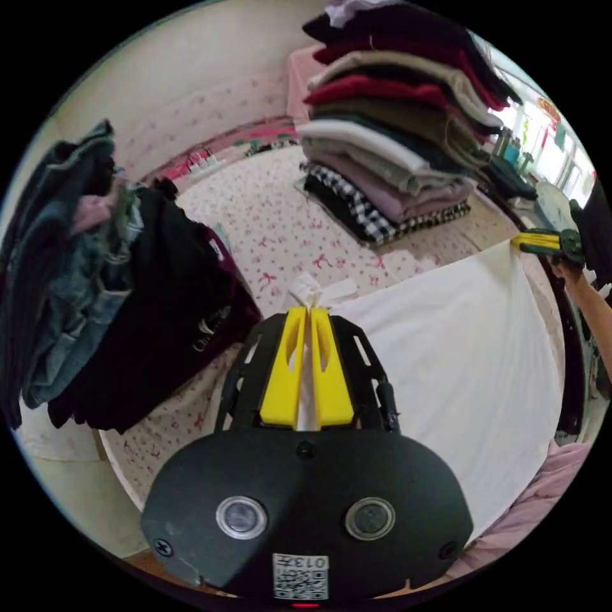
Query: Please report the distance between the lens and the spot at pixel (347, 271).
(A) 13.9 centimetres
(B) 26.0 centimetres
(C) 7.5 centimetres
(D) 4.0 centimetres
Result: (B)
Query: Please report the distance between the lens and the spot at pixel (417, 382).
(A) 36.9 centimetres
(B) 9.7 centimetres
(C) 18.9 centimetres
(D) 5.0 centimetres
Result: (C)
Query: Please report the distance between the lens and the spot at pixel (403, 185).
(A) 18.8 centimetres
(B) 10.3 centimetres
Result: (A)
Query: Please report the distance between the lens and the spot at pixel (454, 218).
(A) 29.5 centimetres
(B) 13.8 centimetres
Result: (A)
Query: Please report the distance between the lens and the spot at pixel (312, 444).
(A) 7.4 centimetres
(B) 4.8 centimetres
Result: (B)
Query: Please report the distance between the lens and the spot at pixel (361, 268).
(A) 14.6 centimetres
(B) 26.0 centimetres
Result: (B)
